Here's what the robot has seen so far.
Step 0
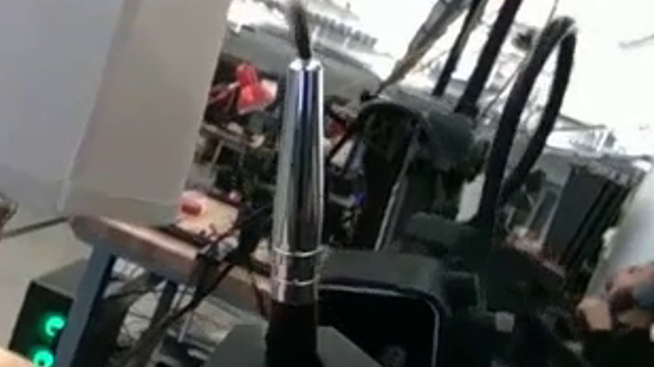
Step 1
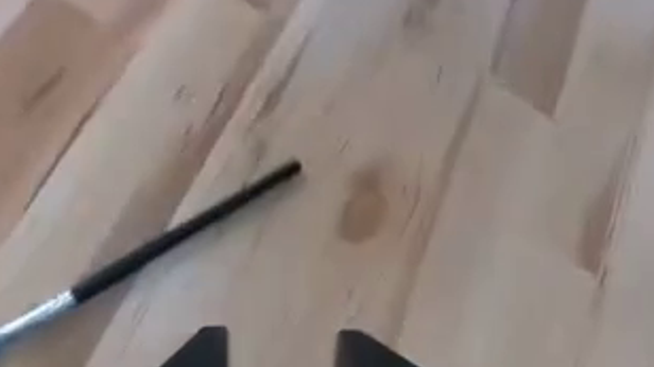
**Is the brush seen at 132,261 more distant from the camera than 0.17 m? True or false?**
True

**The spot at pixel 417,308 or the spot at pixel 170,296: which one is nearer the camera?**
The spot at pixel 170,296

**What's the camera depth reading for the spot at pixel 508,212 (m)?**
0.32 m

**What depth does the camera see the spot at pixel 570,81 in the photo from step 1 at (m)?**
0.37 m

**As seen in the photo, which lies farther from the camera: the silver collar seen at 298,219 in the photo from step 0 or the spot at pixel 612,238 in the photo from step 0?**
The spot at pixel 612,238 in the photo from step 0

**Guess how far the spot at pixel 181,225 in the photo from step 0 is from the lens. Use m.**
1.81 m

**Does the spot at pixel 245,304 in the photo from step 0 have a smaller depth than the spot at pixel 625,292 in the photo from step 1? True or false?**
False

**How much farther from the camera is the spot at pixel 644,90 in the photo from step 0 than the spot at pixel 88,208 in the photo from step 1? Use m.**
4.91 m

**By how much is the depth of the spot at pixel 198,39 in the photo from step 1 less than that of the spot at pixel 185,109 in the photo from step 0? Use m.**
0.17 m

